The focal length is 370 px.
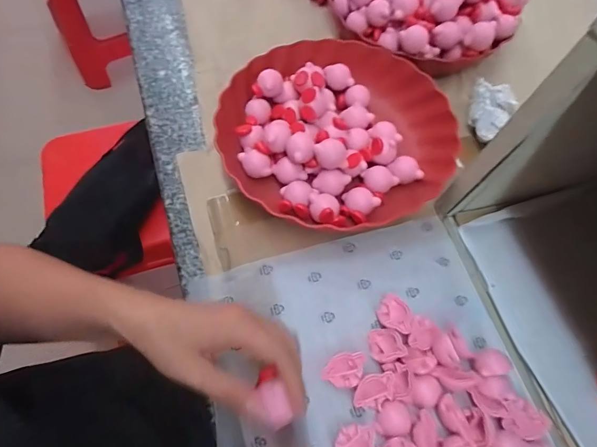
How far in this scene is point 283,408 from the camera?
9.28 inches

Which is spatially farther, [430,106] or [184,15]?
[184,15]

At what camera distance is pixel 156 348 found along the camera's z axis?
0.240 metres

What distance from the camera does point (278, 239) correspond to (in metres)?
0.366

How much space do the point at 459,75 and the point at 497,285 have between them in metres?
0.299

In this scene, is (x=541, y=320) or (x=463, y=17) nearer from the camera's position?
(x=541, y=320)

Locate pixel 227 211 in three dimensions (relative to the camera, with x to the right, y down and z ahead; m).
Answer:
(-0.073, -0.012, 0.381)

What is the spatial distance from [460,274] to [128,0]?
56.1 centimetres

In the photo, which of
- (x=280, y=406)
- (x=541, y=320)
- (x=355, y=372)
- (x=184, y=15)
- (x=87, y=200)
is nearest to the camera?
(x=280, y=406)

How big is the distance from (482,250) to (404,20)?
0.274 meters

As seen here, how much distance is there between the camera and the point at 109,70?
1.408 meters

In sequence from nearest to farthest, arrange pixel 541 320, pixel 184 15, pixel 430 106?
pixel 541 320, pixel 430 106, pixel 184 15

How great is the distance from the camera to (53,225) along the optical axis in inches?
22.79

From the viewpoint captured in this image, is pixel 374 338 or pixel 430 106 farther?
pixel 430 106

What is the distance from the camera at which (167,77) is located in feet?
1.507

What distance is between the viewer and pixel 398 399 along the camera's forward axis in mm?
307

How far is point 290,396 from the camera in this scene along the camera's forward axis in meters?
0.237

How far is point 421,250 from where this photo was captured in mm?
371

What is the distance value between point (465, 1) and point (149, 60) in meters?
0.389

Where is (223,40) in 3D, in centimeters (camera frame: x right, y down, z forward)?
(-9.8, -23.9, 47.9)

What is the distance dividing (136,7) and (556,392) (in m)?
0.655

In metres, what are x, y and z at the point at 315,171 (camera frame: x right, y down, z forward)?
(0.017, -0.053, 0.381)

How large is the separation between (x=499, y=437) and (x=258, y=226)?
267 millimetres
